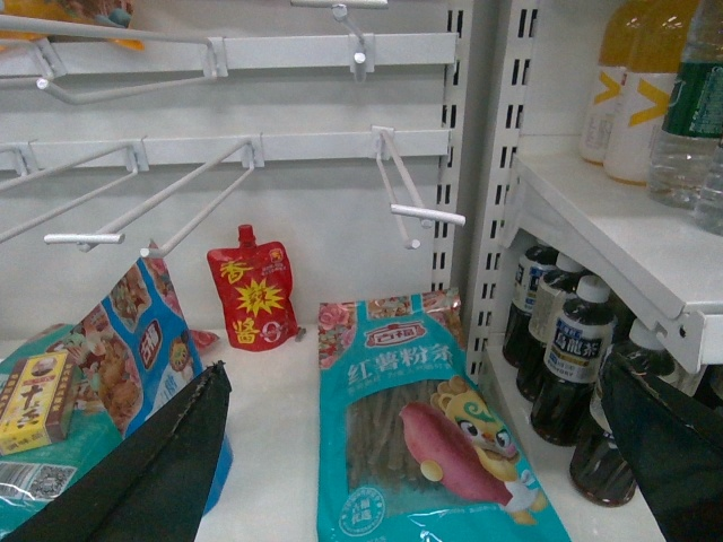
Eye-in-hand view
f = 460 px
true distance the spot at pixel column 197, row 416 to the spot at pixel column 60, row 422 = 0.43 meters
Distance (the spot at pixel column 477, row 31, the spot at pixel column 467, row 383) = 0.40 meters
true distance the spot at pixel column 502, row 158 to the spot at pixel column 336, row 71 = 0.23 meters
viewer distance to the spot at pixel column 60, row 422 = 0.41 meters
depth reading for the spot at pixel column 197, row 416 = 0.08 meters
